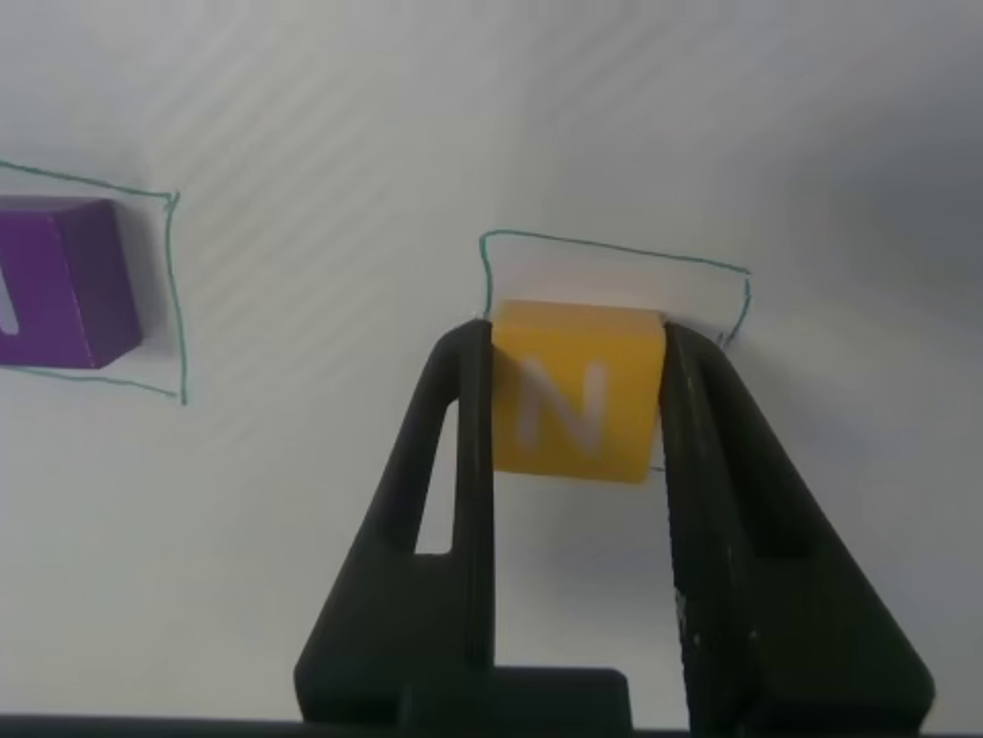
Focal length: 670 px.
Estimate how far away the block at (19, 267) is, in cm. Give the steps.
True size: about 3.0 cm
Endpoints: (19, 197), (19, 363)
Apparent size = 363 - 197 = 166 px
Depth = focal length * true size / apparent size = 670 * 3.0 / 166 = 12.1 cm
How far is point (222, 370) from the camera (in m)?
0.14
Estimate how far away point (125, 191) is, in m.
0.12
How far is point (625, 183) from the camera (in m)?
0.12
